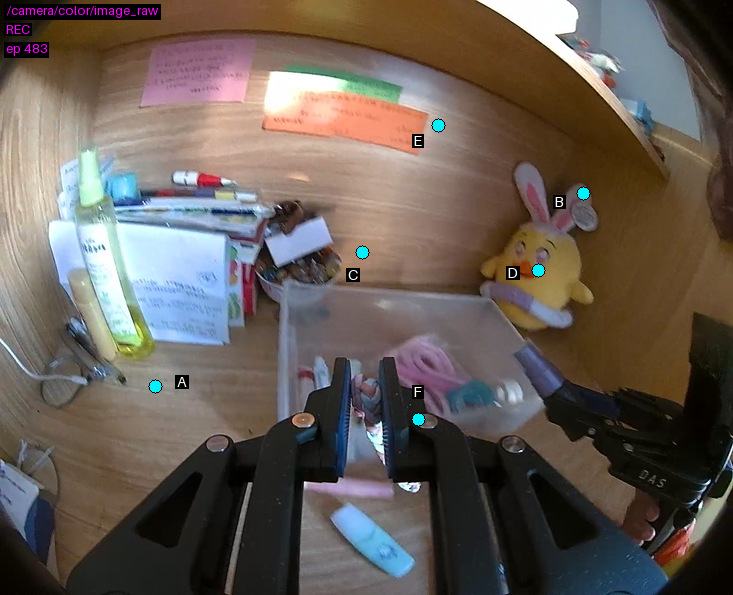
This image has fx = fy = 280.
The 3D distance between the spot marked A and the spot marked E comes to 18.2 in.
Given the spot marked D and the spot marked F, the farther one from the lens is the spot marked D.
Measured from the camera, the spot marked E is 12.9 in away.
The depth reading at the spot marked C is 16.6 in.
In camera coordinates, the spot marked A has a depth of 8.3 in.
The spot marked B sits 14.2 in from the camera.
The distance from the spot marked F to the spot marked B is 20.2 in.
